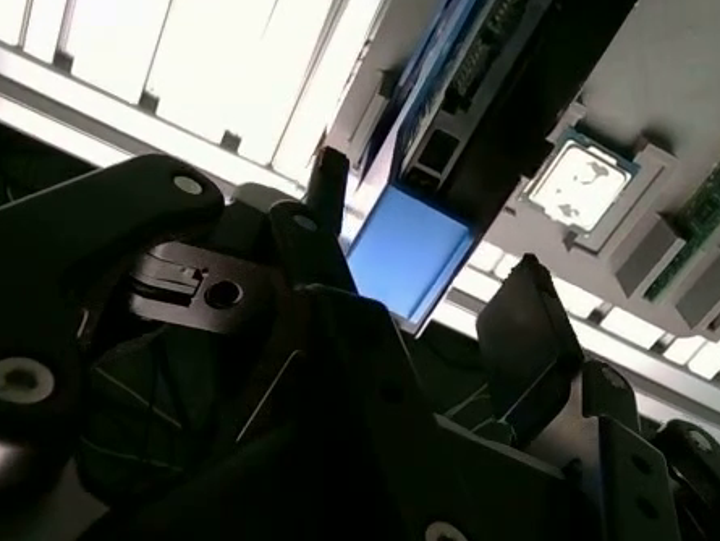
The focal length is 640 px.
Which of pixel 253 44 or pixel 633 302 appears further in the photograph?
pixel 633 302

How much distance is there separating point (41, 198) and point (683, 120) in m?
0.257

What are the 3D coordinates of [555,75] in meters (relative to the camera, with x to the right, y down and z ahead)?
(0.037, -0.036, 0.119)

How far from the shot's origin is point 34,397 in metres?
0.062

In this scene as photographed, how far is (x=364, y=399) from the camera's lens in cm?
7.8

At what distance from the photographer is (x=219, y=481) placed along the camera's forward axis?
0.227 feet

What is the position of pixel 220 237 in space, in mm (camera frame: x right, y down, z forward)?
(-23, -6, 108)

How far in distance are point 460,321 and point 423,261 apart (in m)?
0.199

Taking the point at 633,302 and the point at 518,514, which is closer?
the point at 518,514

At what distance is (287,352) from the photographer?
0.313 feet

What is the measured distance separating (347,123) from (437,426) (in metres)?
0.217

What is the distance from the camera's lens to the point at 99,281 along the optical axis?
8.2 cm

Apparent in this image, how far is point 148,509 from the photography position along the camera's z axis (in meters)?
0.063

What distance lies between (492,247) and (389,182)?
185 mm

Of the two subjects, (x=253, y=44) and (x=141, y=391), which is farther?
(x=141, y=391)

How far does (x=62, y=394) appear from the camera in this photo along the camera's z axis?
6.3 cm

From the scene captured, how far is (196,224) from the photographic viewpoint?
0.330ft

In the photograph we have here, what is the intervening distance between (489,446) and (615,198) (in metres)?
0.208

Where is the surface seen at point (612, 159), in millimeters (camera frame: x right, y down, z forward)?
(105, -46, 263)

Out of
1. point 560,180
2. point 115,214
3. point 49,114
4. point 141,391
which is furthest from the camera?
point 141,391

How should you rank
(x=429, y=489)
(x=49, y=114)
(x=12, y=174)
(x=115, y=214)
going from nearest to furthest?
(x=429, y=489), (x=115, y=214), (x=49, y=114), (x=12, y=174)

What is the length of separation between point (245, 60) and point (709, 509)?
0.789 feet

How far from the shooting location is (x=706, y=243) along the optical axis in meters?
0.261
